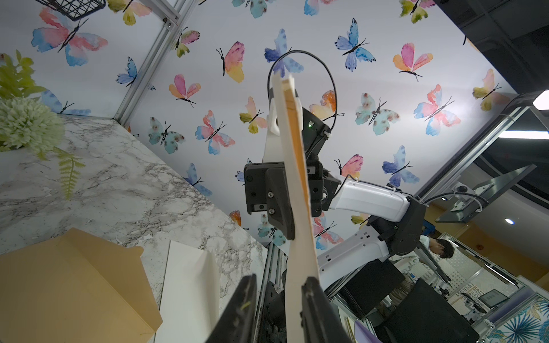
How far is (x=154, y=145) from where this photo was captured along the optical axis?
777 millimetres

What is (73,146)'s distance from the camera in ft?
1.585

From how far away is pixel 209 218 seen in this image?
0.654 meters

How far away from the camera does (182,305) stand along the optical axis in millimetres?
384

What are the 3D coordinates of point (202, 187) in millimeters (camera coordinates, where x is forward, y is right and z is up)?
(796, -310, -50)

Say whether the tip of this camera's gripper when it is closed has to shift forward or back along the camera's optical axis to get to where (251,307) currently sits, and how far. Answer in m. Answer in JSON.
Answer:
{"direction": "back", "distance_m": 0.018}

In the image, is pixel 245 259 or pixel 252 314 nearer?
pixel 252 314

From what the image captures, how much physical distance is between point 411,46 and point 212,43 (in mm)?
668

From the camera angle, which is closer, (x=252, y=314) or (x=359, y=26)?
(x=252, y=314)

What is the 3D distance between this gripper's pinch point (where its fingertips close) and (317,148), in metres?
0.235

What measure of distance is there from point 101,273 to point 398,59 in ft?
3.023

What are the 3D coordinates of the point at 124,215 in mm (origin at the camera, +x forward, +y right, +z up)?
(442, -352, -88)

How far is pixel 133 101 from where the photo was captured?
710 mm

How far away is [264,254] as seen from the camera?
72.2 cm

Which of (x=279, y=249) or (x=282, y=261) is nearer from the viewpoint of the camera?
(x=282, y=261)

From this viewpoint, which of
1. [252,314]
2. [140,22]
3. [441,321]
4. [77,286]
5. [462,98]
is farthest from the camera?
[441,321]

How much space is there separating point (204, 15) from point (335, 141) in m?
0.618

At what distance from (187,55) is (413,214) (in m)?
0.830

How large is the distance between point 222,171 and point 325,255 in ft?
1.615

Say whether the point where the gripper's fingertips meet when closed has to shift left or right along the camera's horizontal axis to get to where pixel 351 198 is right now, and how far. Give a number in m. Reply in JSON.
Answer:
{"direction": "right", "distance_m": 0.141}

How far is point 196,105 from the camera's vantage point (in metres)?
0.731

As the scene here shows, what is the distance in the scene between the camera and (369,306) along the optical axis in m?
0.882

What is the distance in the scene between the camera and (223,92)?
713 mm

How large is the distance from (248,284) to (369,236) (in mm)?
424

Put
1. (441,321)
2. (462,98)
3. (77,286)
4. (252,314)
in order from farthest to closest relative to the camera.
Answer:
(441,321), (462,98), (77,286), (252,314)

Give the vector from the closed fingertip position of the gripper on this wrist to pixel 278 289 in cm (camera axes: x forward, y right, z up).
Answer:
(51.4, 0.4, -29.1)

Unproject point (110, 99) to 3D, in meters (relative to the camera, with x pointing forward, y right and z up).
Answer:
(0.649, -0.564, 0.240)
